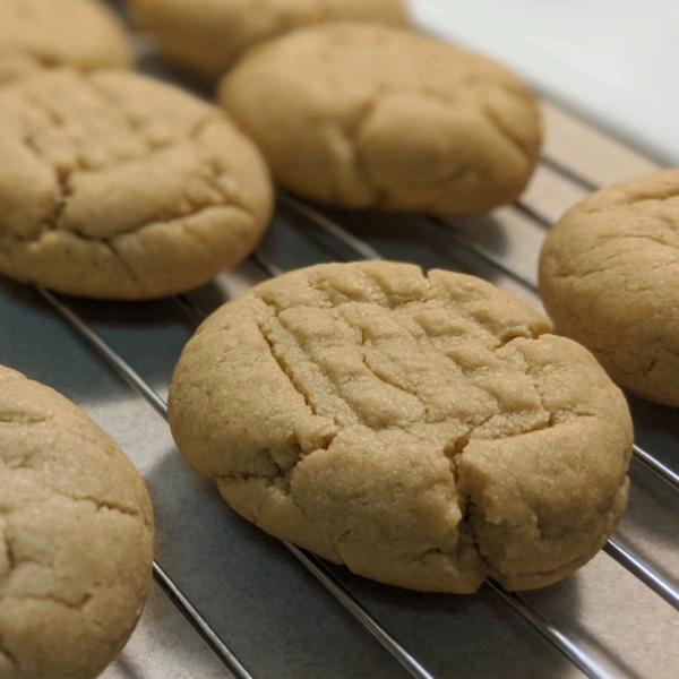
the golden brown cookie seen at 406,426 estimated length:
59 millimetres
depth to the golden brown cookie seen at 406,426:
165 millimetres
